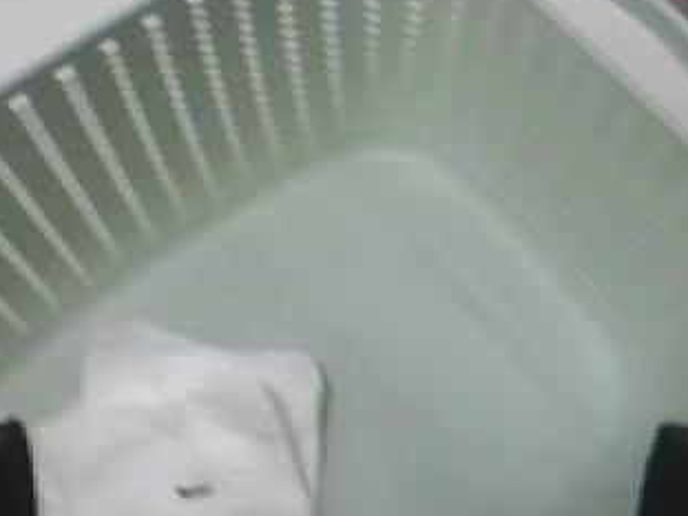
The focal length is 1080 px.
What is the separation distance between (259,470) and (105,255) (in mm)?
74

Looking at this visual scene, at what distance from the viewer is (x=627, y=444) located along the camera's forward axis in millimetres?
286

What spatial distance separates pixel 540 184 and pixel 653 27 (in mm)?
68

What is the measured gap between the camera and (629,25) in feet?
1.116

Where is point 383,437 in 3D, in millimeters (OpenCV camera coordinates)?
(10, 47, 287)

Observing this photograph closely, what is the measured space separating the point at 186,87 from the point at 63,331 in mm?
82

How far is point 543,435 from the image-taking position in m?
0.289

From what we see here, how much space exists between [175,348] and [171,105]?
0.066 m

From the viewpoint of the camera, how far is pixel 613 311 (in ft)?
0.981

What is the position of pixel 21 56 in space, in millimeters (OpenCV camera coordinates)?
(-102, -63, 338)

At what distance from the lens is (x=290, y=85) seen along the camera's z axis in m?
0.290

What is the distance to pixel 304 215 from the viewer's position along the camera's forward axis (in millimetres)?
313

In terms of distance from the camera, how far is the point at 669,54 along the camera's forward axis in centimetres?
33.4

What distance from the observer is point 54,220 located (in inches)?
10.86

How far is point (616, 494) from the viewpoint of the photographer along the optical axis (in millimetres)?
278

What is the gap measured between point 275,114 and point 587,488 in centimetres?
12.8

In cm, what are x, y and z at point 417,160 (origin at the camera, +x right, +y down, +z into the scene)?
(2.1, -2.9, 31.9)

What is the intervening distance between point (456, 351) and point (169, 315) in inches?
3.14
